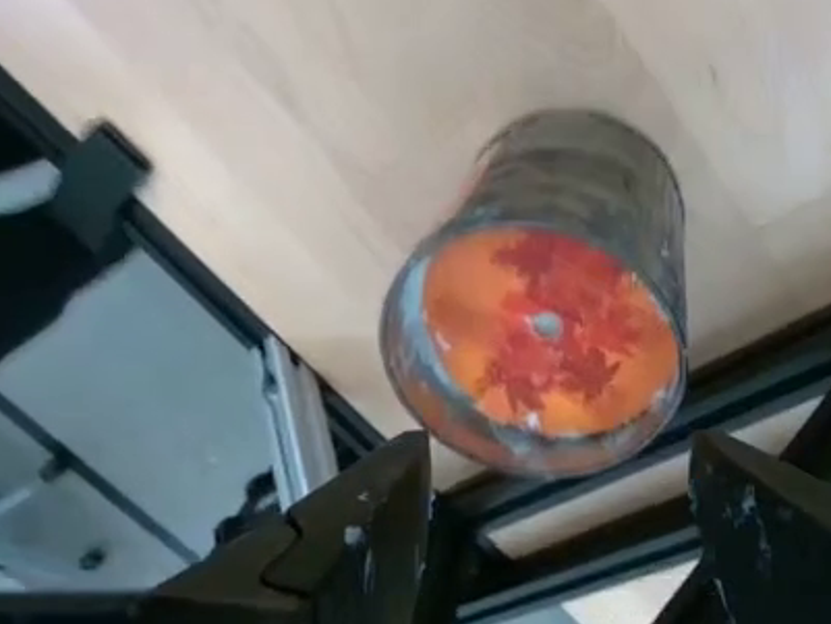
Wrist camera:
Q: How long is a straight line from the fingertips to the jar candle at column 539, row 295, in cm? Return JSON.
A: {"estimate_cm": 6}
